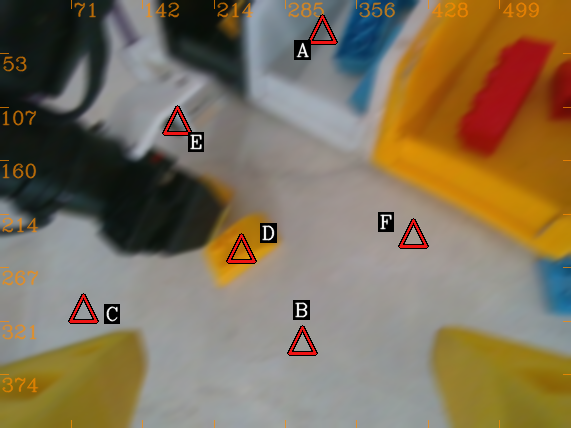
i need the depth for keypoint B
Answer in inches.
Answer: 10.3 inches
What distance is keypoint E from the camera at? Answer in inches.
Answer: 9.4 inches
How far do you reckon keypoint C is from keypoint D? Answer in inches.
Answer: 8.3 inches
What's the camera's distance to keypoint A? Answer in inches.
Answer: 11.8 inches
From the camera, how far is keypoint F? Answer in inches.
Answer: 9.6 inches
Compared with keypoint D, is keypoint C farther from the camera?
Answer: yes
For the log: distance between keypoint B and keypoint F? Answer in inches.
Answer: 4.5 inches
